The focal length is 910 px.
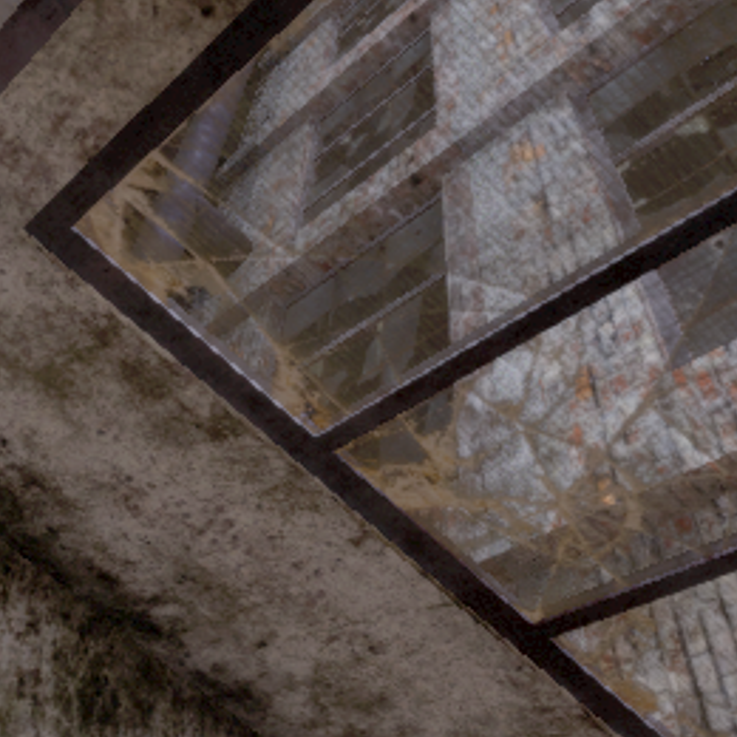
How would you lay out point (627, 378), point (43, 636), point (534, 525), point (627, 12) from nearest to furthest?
point (43, 636)
point (534, 525)
point (627, 378)
point (627, 12)

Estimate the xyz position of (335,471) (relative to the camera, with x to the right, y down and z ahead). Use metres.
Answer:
(-0.09, 0.21, 2.06)

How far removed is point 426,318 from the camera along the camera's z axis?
14208 millimetres

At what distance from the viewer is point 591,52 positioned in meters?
7.77

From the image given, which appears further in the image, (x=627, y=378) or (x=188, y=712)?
(x=627, y=378)

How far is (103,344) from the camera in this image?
1.84 meters

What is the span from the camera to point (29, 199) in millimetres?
1613

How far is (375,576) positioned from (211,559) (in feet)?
1.26

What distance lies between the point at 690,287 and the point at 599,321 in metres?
5.63

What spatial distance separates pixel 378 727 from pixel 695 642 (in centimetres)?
202

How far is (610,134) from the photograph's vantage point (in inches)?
516

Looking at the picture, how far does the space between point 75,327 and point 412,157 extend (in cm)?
732

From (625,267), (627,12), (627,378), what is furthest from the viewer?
(627,12)

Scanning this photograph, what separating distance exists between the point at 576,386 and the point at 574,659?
3.31 meters

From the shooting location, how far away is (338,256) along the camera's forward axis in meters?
9.17

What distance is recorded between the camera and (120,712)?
2.36 metres

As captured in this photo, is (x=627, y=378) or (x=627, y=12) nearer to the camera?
(x=627, y=378)

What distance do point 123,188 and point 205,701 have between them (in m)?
7.76

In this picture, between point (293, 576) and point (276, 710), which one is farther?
point (276, 710)

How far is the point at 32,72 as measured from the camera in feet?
4.73

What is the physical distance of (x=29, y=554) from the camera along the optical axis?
2.30 m

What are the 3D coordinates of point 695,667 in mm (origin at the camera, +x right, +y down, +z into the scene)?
(1186, 1098, 4159)

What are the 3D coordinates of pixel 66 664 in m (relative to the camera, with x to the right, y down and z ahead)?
(-0.76, 0.72, 2.28)
